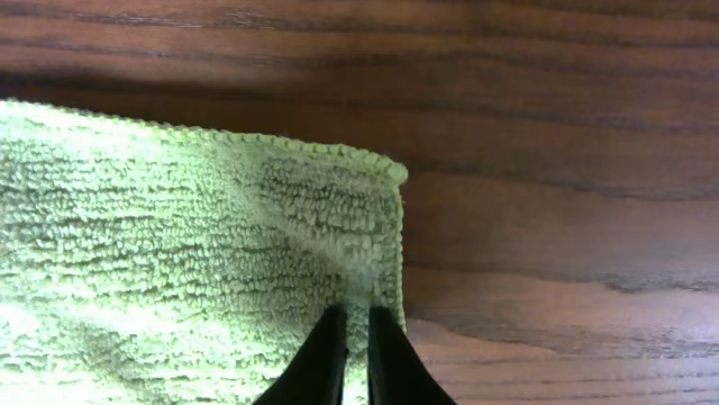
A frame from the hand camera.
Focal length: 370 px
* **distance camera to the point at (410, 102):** 0.084 m.
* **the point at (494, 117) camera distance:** 0.086 m.
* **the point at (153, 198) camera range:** 0.088 m.
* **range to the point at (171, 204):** 0.088 m.
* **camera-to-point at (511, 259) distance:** 0.095 m.
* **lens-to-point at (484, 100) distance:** 0.084 m.
